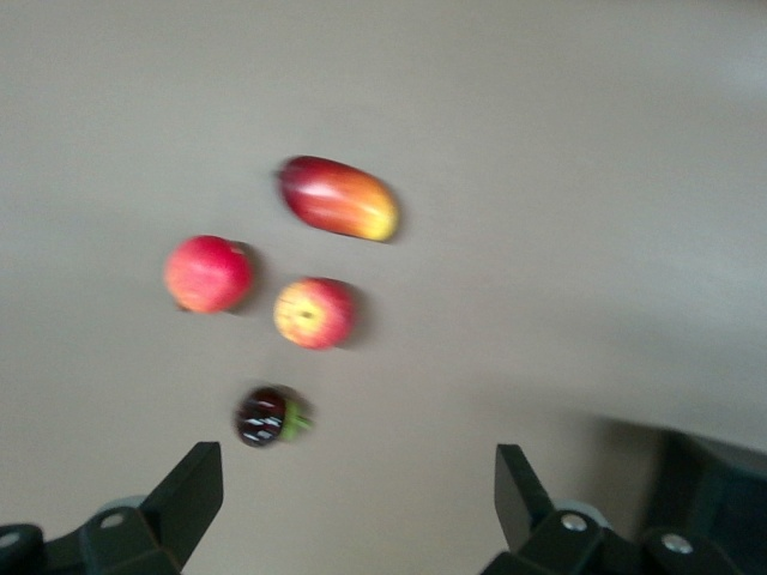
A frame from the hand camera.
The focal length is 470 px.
### In a horizontally flipped copy of this photo, which side of the oblong red-and-yellow mango would the plain red round fruit at (207, 273) be on: right or left?
right

### Is the plain red round fruit at (207, 273) neither left of the centre nor in the exact middle of the photo?
no

